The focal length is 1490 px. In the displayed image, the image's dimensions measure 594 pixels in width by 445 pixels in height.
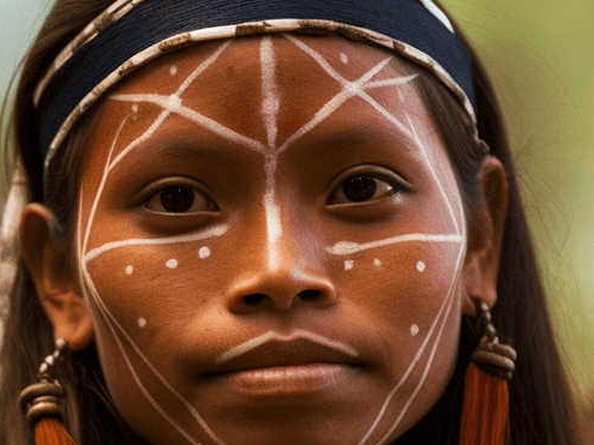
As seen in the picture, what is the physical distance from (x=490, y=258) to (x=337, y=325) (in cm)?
47

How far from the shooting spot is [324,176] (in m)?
2.12

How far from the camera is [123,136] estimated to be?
2157mm

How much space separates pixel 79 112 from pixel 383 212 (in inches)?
19.1

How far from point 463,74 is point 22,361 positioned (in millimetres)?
852

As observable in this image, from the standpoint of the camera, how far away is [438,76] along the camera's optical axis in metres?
2.31

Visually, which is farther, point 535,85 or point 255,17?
point 535,85

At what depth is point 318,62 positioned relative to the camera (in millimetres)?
2143

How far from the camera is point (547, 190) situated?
2736 mm

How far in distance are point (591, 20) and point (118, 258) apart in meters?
6.55

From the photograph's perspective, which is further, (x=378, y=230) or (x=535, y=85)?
(x=535, y=85)

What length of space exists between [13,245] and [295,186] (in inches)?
22.0

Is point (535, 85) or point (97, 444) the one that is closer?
point (97, 444)

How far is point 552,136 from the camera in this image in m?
2.76

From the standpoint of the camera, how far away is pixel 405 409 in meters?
2.14

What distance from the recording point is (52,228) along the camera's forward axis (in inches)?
91.8

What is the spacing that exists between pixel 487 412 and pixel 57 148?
2.55 feet

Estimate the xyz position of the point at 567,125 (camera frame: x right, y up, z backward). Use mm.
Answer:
(558, 201, -3064)

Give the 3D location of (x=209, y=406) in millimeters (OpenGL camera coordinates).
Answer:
(-120, -251, -2043)

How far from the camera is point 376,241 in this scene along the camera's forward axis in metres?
2.12

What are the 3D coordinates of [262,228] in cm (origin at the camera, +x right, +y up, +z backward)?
(-5, -1, -205)
